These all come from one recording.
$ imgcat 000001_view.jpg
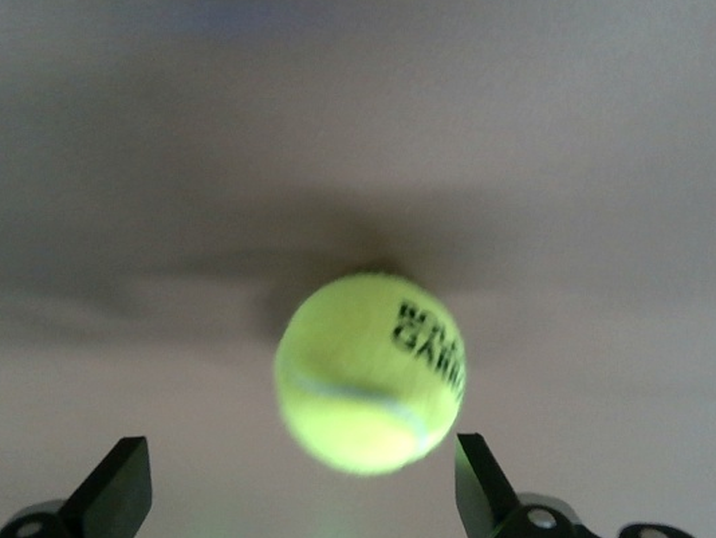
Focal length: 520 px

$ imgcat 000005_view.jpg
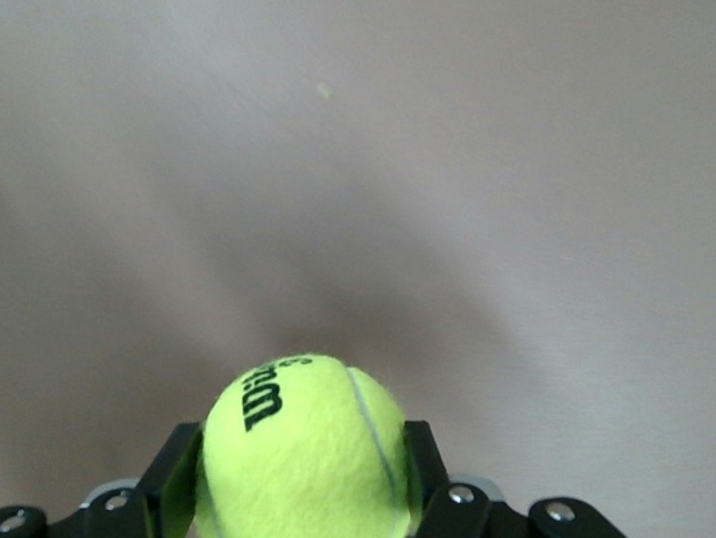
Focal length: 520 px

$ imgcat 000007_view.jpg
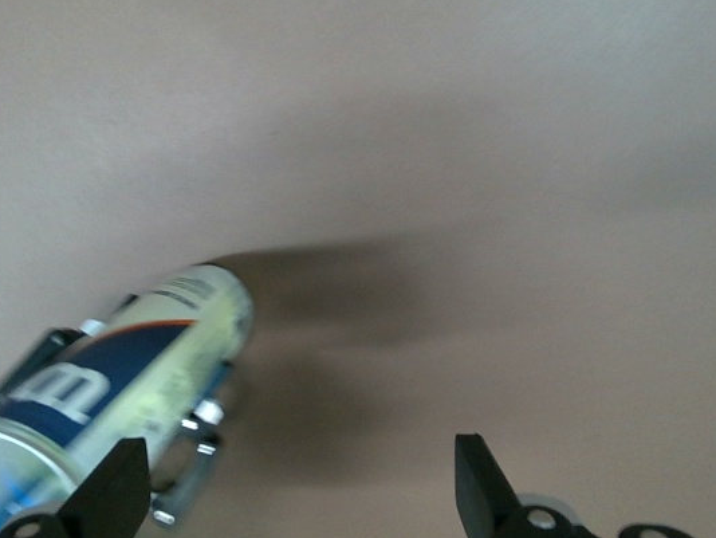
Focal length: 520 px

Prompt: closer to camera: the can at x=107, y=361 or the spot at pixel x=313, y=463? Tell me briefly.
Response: The can at x=107, y=361 is the nearer one.

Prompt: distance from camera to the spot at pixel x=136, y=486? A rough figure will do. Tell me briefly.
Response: It's 14 centimeters away.

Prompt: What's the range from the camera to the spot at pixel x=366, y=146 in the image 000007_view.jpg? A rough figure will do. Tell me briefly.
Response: About 34 centimeters.

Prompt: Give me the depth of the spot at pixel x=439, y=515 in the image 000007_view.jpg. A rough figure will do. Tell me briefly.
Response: Roughly 43 centimeters from the viewpoint.

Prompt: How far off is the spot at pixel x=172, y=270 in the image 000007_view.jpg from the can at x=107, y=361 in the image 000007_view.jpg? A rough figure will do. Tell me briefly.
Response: Best guess: 15 centimeters.

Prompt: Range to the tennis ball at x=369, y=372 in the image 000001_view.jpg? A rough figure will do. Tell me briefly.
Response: Estimated at 16 centimeters.

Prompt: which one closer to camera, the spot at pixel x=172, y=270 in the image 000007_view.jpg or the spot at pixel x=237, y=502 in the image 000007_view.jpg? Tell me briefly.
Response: The closer one is the spot at pixel x=172, y=270 in the image 000007_view.jpg.

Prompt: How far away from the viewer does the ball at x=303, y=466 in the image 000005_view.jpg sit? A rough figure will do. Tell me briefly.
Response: About 13 centimeters.

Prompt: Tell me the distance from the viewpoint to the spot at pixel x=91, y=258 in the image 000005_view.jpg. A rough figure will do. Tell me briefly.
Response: 30 centimeters from the camera.

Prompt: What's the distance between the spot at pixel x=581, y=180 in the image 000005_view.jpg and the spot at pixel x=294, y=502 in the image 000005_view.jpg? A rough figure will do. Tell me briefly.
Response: It's about 20 centimeters.

